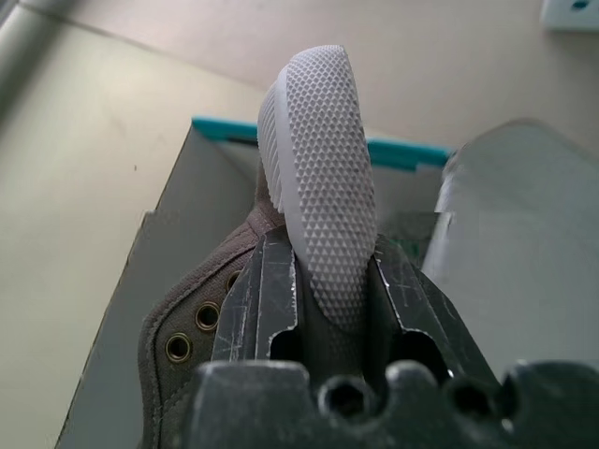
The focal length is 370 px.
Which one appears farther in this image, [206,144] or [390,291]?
[206,144]

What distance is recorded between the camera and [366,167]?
7.9 centimetres

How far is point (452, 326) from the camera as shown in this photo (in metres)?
0.063

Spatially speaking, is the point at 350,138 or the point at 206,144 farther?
the point at 206,144

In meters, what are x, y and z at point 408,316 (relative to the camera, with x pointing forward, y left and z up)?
(0.063, -0.019, -0.016)

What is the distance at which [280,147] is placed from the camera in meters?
0.083

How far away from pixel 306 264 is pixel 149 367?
5.5cm

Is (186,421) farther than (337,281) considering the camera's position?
No

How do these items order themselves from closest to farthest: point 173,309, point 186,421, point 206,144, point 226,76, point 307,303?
point 186,421 → point 307,303 → point 173,309 → point 206,144 → point 226,76

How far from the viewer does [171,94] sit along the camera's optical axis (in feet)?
1.006

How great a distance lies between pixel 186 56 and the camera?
0.318 meters

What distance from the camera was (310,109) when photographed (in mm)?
83

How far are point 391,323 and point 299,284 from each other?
18 millimetres

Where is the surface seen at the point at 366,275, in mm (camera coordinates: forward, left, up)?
(74, -14, -10)

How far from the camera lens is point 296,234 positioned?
0.076 m

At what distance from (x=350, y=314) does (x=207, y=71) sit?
0.284 meters

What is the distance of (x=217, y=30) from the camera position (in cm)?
31.8

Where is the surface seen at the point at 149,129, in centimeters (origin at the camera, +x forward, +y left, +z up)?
(29.9, 11.9, 7.7)

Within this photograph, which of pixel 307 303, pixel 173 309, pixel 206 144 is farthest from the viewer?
pixel 206 144

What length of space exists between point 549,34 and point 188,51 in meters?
0.267

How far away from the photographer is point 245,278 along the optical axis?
0.073 m

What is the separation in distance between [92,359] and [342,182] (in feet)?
0.540
